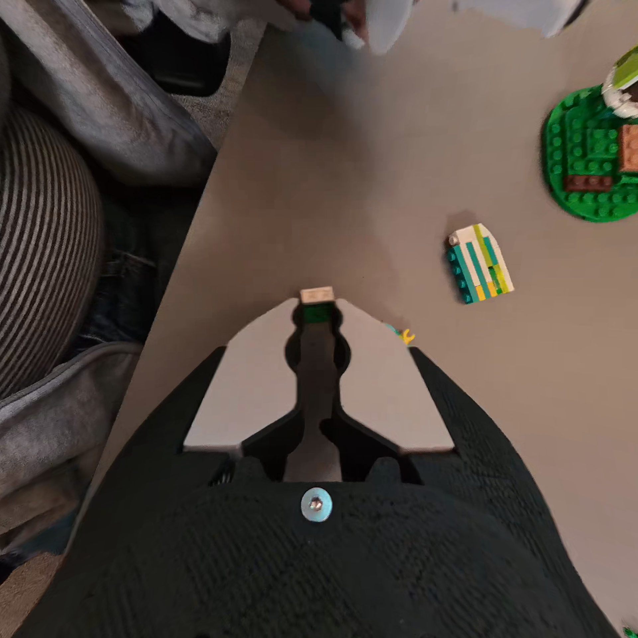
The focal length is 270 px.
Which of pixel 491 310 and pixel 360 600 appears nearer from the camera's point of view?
pixel 360 600

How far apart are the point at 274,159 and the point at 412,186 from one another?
0.082m

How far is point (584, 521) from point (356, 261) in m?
0.184

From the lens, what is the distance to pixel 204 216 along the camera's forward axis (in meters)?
0.154

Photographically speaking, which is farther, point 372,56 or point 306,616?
point 372,56

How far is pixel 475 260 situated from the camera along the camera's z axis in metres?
0.144

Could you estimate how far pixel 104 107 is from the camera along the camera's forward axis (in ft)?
0.609

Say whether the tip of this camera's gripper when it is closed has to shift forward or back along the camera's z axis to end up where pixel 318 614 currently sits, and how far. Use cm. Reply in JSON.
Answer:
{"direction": "back", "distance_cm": 10.6}

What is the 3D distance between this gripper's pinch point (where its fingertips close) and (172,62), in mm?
219

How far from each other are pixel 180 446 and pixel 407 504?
0.052 metres

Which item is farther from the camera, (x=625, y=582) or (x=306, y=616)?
(x=625, y=582)

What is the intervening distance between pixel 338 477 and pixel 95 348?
0.179 m

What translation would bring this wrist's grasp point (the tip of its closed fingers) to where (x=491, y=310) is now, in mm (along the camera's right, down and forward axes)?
(98, 4, 6)

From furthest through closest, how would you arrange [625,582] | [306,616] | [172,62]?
[172,62] → [625,582] → [306,616]

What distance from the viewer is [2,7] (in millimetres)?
132

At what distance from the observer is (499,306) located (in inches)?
5.93

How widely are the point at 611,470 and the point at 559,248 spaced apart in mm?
123

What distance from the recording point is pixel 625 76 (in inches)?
5.12

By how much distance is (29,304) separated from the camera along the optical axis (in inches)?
6.38

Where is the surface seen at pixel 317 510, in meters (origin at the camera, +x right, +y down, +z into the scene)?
(0.000, 0.038, 0.053)

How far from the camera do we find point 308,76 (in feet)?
0.525

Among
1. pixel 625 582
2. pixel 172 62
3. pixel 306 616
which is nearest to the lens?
pixel 306 616

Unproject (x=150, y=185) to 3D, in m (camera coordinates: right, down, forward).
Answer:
(-0.177, -0.140, 0.281)

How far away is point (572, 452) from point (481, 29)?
0.251 metres

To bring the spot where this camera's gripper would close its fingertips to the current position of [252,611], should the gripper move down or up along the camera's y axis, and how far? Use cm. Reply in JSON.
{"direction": "down", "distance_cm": 5.0}

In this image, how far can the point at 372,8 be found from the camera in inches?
3.82

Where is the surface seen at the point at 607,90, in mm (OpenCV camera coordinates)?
(149, -118, 138)
